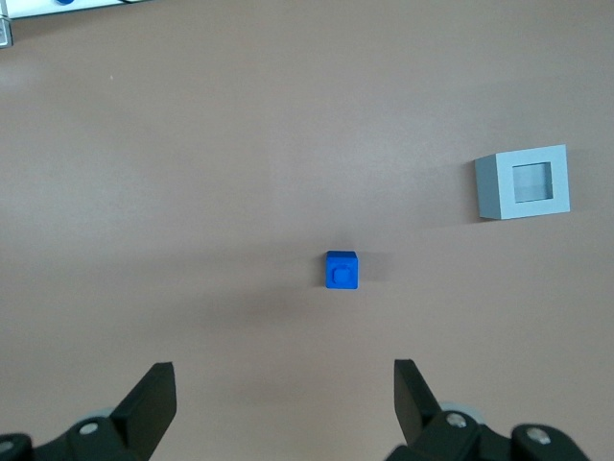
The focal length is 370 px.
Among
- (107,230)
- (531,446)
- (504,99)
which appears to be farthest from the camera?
(107,230)

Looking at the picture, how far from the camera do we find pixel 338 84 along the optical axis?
22.71 inches

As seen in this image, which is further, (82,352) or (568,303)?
(82,352)

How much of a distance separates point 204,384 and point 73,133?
479 millimetres

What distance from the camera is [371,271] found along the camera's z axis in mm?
598

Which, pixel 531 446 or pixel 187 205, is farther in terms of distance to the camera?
pixel 187 205

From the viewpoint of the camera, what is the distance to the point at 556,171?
491mm

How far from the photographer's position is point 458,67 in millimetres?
562

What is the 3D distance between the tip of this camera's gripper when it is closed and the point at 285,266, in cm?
45.4

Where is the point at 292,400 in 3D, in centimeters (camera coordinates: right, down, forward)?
(-3.3, 28.8, 62.4)

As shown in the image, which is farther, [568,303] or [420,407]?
[568,303]

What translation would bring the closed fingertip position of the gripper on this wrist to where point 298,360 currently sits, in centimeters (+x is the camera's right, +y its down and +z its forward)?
(-1.1, 16.3, 46.3)

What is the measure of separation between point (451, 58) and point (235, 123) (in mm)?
350

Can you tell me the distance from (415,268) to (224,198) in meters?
0.329

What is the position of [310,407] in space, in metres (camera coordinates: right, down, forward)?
(-0.002, 0.299, 0.623)

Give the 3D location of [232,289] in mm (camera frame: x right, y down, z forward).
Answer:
(-131, 98, 617)

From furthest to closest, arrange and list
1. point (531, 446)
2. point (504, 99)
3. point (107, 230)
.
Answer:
point (107, 230) > point (504, 99) > point (531, 446)

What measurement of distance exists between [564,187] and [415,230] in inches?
8.15

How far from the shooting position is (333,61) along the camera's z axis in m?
0.574

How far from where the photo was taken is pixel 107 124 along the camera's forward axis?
0.608 metres

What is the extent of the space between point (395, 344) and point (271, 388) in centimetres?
22.1

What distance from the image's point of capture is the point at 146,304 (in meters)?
0.629

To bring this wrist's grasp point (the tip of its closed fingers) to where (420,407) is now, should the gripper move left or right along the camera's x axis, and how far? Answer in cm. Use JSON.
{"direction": "right", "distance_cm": 4.1}

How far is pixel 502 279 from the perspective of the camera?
58.3 cm

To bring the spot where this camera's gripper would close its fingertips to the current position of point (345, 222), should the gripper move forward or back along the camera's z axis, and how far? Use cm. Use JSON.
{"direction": "forward", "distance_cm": 44.0}

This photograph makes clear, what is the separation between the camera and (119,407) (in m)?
0.106

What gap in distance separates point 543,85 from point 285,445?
71.3 centimetres
